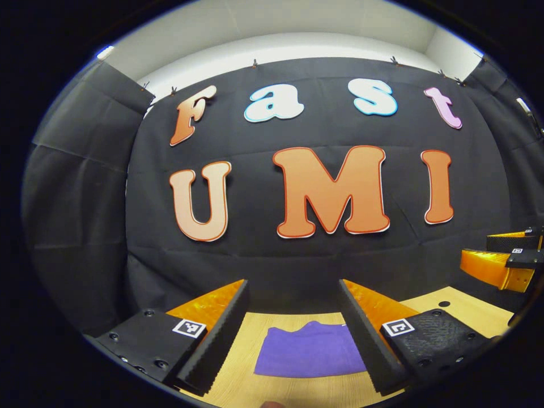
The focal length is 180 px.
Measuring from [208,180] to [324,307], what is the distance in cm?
69.8

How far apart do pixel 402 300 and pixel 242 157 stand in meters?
0.86

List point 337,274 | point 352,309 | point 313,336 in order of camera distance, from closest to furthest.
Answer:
point 352,309, point 313,336, point 337,274

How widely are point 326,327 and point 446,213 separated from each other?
587 mm

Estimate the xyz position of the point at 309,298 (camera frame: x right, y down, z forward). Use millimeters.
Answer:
(131, 400, 576)

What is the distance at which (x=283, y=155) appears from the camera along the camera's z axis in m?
0.57

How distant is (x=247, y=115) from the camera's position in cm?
61.3

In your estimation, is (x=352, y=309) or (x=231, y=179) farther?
(x=231, y=179)

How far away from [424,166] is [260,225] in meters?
0.60

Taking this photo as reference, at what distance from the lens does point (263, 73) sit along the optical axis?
615 millimetres

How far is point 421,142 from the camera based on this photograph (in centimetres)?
43.0

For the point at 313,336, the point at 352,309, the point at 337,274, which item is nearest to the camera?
the point at 352,309

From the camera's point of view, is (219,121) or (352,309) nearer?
(352,309)

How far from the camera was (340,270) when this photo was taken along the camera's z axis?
56.1cm

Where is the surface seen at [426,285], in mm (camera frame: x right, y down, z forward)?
(550, 338, 406)

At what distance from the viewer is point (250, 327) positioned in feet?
1.60

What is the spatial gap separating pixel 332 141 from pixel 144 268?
1.01 m

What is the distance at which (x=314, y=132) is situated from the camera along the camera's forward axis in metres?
0.55

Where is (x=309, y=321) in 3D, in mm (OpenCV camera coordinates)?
(120, 479, 512)

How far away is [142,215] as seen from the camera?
67.5 centimetres

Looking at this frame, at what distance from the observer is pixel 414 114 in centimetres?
43.4

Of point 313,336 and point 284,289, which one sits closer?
point 313,336

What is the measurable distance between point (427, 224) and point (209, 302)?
609mm
